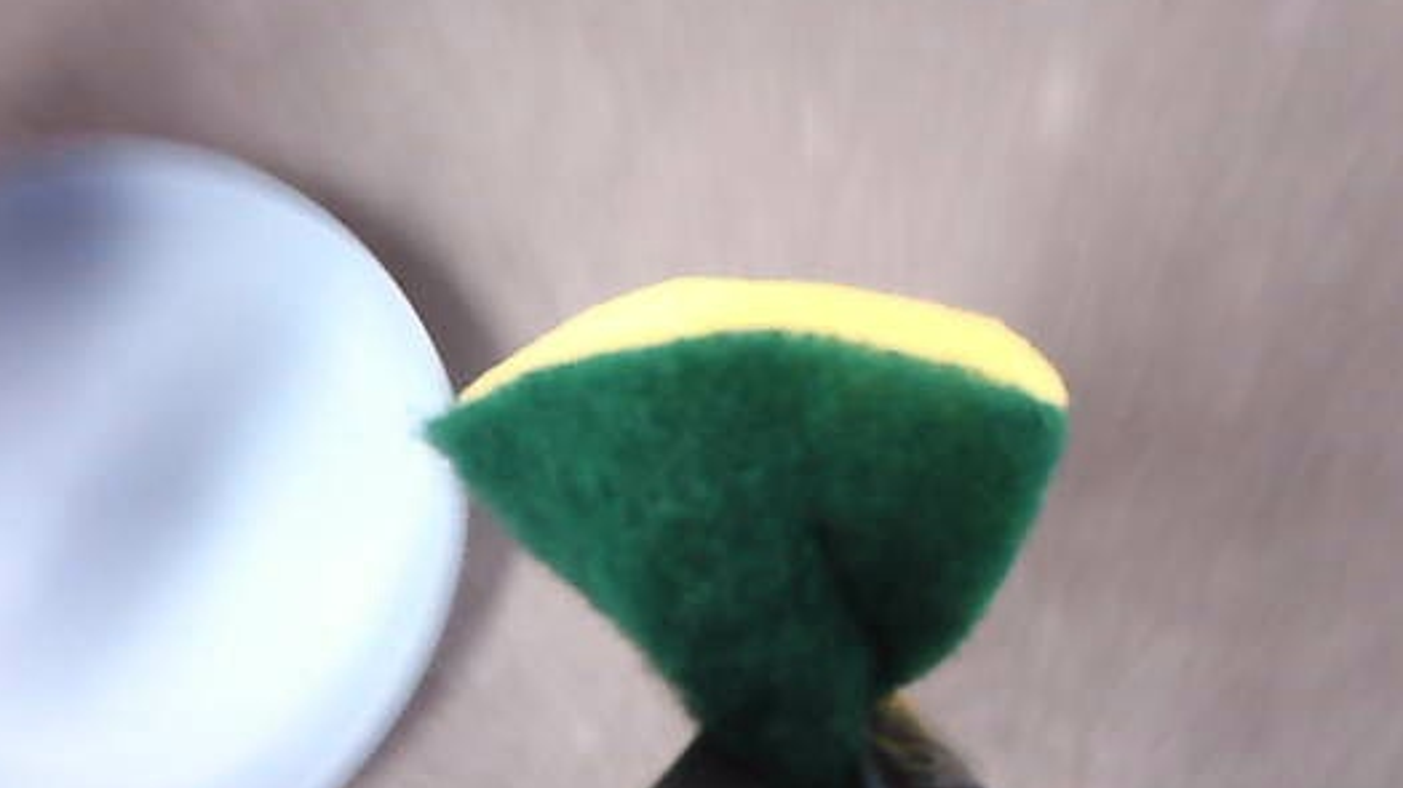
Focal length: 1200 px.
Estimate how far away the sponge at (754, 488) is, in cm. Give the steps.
Physical size: about 4.1 cm
Endpoints: (619, 621), (940, 307)
Size in the image = sqrt((940 - 619)^2 + (621 - 307)^2) = 449 px
Distance from the camera = focal length * physical size / size in the image = 1200 * 4.1 / 449 = 11.0 cm
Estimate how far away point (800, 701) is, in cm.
10.5
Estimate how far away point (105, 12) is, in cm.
35.8
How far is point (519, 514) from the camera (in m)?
0.11
